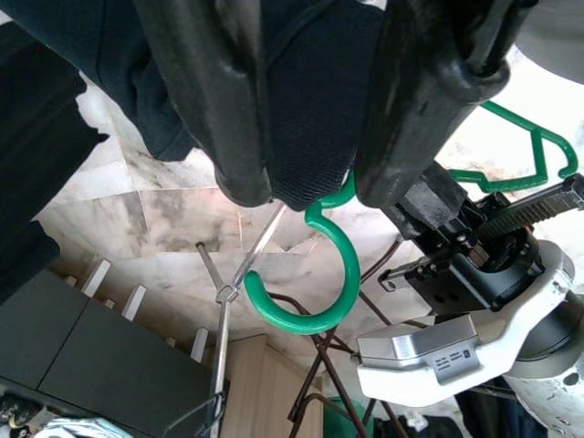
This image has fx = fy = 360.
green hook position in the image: (351, 274)
